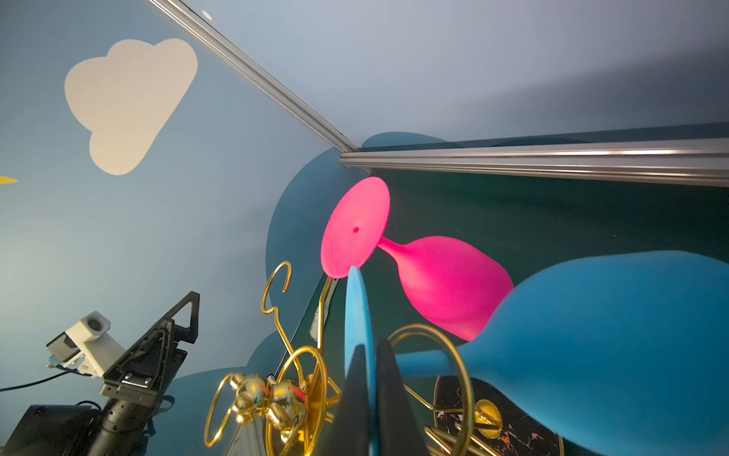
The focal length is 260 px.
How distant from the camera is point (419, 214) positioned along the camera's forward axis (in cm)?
58.6

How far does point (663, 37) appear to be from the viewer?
0.216 meters

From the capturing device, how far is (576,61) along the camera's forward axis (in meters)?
0.266

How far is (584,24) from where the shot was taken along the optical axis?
0.767 ft

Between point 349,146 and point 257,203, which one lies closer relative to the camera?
point 257,203

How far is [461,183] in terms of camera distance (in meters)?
0.533

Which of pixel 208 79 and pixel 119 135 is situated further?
pixel 208 79

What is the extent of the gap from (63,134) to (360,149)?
25.92 inches

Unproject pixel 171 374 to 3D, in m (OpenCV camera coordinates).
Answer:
(-0.263, 0.209, 0.345)

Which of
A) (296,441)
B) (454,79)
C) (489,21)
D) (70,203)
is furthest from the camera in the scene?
(70,203)

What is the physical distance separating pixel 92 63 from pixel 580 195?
2.943 ft

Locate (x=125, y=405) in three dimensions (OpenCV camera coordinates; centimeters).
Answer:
(-31.3, 24.0, 33.3)

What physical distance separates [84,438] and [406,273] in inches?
18.13

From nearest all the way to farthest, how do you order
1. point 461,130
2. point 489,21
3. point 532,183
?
point 489,21
point 532,183
point 461,130

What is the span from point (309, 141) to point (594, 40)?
65.1 centimetres

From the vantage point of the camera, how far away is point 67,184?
0.513m

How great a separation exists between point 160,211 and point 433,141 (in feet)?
2.112

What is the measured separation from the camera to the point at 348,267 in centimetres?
17.8

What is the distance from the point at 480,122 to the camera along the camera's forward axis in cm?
42.3

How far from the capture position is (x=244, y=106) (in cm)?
66.1

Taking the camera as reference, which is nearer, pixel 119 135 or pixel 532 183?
pixel 532 183

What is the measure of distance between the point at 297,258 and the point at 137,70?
56.0 cm

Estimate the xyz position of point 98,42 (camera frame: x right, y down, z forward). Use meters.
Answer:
(-0.533, -0.309, 0.508)
